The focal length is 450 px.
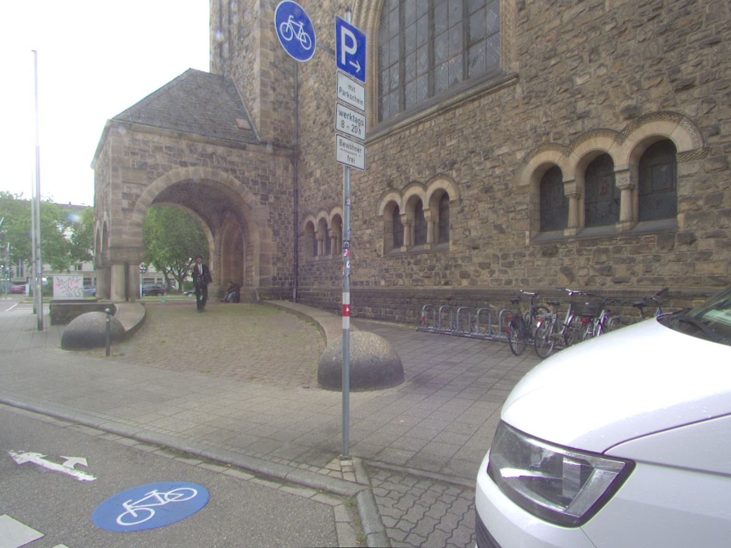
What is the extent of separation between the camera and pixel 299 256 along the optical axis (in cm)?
1917

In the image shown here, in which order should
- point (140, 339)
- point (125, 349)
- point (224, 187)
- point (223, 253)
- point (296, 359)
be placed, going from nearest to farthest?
point (296, 359)
point (125, 349)
point (140, 339)
point (224, 187)
point (223, 253)

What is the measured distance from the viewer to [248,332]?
11450 mm

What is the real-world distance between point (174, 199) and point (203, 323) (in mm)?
11439

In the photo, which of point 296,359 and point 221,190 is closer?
point 296,359

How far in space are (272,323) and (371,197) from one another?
514 cm

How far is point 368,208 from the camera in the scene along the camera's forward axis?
596 inches

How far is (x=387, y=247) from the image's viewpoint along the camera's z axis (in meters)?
14.6

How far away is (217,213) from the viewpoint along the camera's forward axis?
21835 millimetres

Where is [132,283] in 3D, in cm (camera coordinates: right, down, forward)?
(-825, 31, 1564)

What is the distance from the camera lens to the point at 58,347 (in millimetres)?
9713

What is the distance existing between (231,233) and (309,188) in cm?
582

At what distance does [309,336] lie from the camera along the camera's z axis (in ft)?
35.5

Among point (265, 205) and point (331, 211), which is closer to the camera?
point (331, 211)

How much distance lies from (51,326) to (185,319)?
417cm

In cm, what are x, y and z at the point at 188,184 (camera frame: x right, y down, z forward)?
(-750, -363, 1884)

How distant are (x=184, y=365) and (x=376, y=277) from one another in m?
7.80

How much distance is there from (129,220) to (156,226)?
174ft

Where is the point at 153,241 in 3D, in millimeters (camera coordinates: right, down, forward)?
(-31549, -4598, 65835)

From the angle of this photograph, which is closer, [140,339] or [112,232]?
[140,339]

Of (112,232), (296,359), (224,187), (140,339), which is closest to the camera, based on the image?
(296,359)

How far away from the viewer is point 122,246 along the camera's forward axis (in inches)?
606

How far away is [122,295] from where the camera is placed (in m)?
15.4
